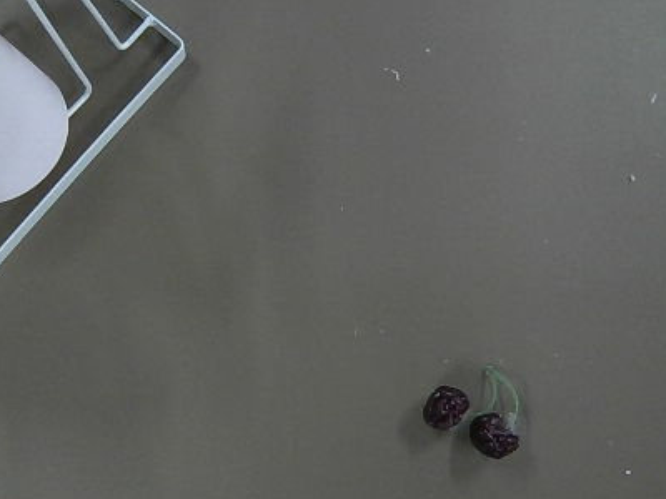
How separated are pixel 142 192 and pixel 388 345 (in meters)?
0.168

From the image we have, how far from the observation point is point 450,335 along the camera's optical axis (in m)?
0.453

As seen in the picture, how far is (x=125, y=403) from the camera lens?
1.401 feet

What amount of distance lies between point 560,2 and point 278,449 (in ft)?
1.074

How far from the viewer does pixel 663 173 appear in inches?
19.08

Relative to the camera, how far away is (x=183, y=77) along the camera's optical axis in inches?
18.21

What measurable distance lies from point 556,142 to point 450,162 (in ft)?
0.225

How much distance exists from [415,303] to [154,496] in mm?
182

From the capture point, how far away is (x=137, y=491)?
0.420 m

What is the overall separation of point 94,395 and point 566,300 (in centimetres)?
27.9

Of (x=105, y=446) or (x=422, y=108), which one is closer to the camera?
(x=105, y=446)

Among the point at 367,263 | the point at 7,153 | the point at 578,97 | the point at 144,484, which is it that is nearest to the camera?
the point at 7,153

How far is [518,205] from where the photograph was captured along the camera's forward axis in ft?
1.546

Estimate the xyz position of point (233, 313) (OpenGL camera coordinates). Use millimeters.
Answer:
(-57, -37, -442)

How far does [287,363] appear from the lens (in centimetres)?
44.0

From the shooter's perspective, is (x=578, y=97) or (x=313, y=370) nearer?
(x=313, y=370)

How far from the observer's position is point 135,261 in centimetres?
44.1

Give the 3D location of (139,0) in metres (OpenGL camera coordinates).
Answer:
(-0.117, 0.151, -0.467)

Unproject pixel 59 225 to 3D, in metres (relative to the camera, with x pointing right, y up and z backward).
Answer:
(-0.157, 0.014, -0.440)

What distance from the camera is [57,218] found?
1.445ft

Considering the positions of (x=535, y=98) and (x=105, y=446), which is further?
(x=535, y=98)

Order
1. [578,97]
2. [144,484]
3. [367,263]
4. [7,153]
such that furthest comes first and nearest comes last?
[578,97] > [367,263] > [144,484] > [7,153]

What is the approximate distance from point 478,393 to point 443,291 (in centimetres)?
6.2
